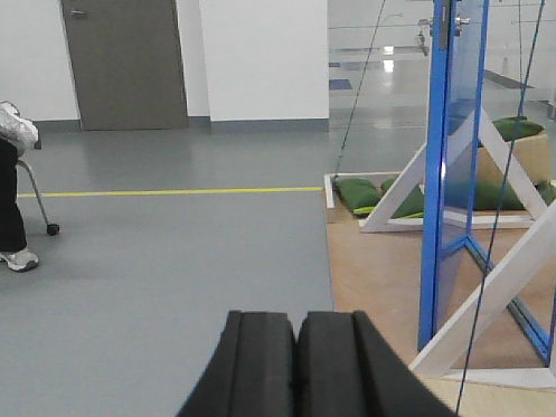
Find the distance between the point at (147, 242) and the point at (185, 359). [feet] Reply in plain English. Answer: Just about 3.3 ft.
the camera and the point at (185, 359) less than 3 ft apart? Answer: no
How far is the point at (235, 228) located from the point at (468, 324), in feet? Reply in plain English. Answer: I'd say 4.9 ft.
